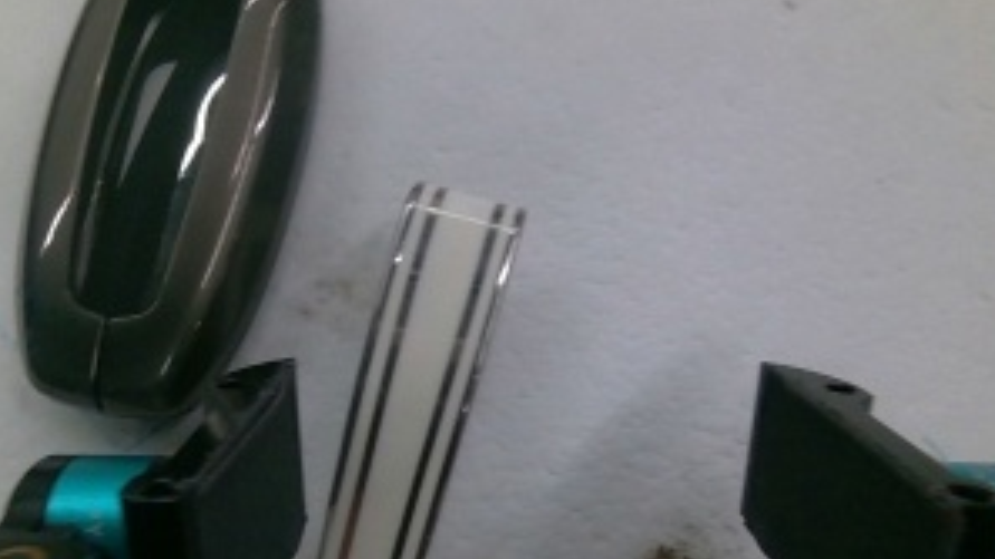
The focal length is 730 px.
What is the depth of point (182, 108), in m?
0.115
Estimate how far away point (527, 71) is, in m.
0.135
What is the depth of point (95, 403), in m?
0.108
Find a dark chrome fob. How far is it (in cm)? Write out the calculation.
Pixel: (175, 125)
Edges: (42, 156), (284, 210)
Size in the image = √((284 - 42)² + (210 - 156)²) = 248 px
Real size ≈ 3.8 cm
Distance = focal length · real size / size in the image = 730 · 3.8 / 248 = 11.2 cm
